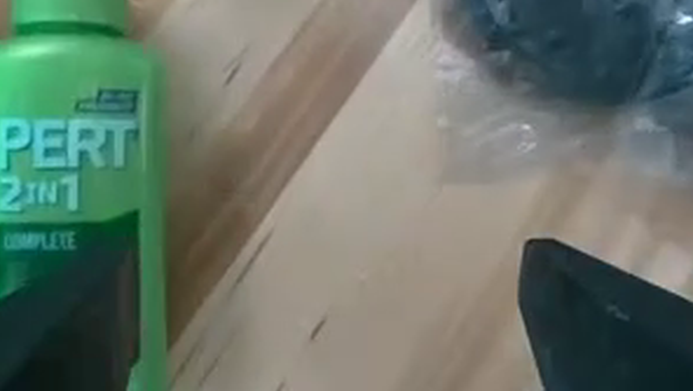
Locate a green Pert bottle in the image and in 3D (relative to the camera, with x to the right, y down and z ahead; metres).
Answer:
[62, 200], at (-0.053, 0.001, 0.136)

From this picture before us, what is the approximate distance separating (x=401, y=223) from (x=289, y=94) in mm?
38

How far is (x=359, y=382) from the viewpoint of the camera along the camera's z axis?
171mm

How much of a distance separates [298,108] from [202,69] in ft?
0.076

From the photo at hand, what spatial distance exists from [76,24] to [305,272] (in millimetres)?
72

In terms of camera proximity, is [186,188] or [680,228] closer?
[186,188]

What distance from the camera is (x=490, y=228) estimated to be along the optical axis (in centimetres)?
17.7

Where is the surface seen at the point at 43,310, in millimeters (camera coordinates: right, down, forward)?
(-32, 12, 77)

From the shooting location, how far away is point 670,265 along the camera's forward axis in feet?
0.608

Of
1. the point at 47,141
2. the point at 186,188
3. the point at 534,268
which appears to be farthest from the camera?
the point at 186,188

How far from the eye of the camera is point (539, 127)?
0.589 feet

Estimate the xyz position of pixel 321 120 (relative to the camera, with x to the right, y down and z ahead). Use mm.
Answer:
(-6, -17, 170)

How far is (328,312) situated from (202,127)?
0.049m

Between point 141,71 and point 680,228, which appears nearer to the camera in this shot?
point 141,71

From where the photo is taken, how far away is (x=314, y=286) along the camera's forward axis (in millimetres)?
169

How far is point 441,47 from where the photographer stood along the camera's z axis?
0.574ft

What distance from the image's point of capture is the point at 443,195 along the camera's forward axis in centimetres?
17.5

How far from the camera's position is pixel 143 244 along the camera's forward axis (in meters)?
0.144
